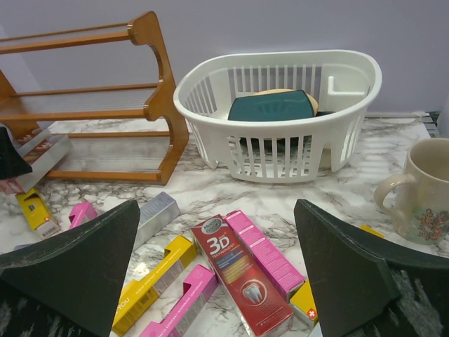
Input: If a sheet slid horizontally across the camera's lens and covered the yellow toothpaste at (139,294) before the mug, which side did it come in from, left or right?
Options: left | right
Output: left
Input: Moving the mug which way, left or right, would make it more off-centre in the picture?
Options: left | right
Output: right
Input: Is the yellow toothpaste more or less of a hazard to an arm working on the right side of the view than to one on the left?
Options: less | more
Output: less
